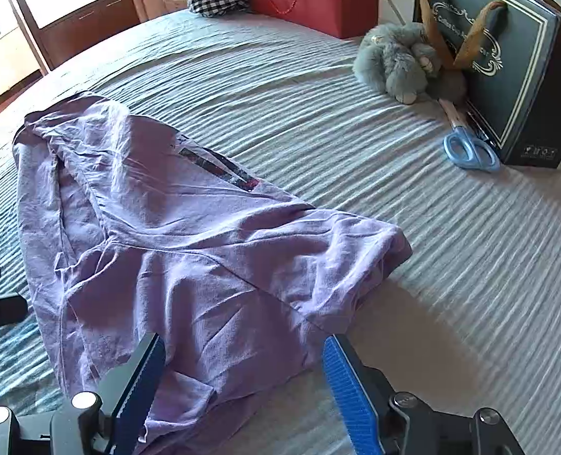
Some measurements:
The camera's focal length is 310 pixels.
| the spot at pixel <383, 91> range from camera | 13.4 inches. |
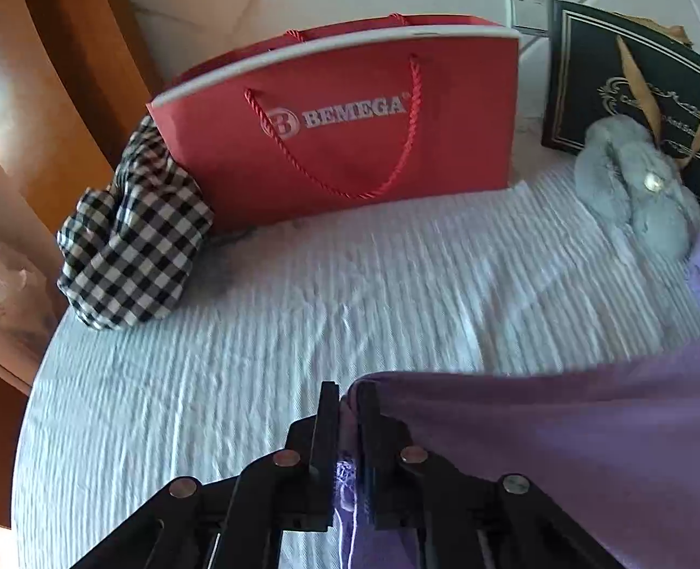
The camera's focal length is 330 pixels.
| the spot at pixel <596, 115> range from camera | 9.8 inches. |
